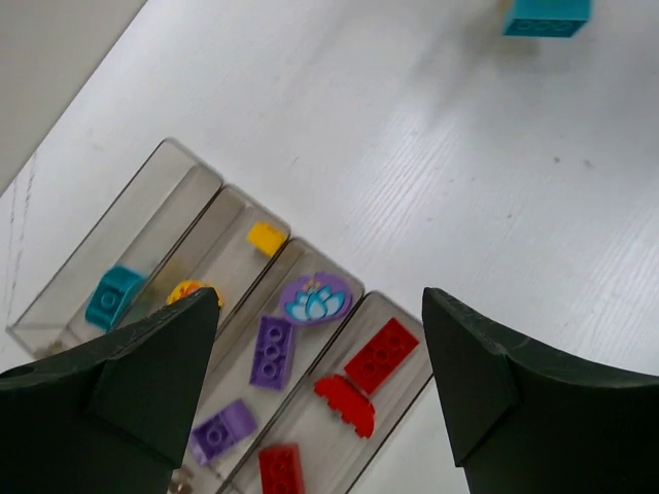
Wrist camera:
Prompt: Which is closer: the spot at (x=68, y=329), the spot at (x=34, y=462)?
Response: spot at (x=34, y=462)

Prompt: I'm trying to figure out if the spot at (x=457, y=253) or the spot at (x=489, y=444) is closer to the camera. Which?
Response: spot at (x=489, y=444)

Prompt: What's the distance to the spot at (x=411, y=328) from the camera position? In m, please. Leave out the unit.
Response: 0.369

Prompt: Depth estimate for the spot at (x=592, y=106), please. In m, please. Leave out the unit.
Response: 0.379

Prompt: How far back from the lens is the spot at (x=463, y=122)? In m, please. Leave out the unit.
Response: 0.394

